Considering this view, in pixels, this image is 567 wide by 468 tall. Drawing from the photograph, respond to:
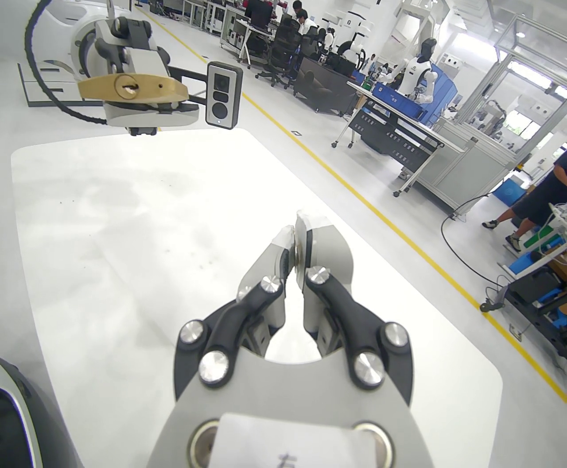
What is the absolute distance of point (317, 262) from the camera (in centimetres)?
10.3

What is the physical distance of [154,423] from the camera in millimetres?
217

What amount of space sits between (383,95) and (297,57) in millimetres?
3344

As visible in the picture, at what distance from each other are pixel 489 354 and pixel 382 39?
689.2 cm

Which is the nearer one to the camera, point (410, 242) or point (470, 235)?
point (410, 242)

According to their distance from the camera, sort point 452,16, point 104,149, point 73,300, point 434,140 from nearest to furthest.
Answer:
1. point 73,300
2. point 104,149
3. point 434,140
4. point 452,16

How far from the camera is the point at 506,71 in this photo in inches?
78.31

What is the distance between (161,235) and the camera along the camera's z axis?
1.225 feet

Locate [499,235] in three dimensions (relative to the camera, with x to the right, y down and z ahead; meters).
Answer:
(3.110, 0.163, 2.875)

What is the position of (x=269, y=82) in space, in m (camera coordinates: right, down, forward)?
(-0.337, -3.208, 4.665)

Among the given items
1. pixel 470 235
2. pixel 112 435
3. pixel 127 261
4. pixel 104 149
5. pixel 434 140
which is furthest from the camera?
pixel 470 235

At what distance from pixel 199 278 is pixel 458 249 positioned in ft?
8.784

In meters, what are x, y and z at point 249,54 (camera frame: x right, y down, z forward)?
(-0.830, -4.079, 4.893)

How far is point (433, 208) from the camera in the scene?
8.840ft

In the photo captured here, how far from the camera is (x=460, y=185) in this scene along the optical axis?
2.553 metres

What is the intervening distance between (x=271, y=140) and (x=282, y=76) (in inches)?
138.35

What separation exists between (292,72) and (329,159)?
3.516m

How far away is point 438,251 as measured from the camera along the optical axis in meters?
2.006

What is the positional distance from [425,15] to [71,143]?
25.020 feet

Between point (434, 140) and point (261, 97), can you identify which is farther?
point (261, 97)

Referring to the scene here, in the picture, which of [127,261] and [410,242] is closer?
[127,261]

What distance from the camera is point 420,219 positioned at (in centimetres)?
235.7

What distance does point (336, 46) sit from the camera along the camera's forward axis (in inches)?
169.94
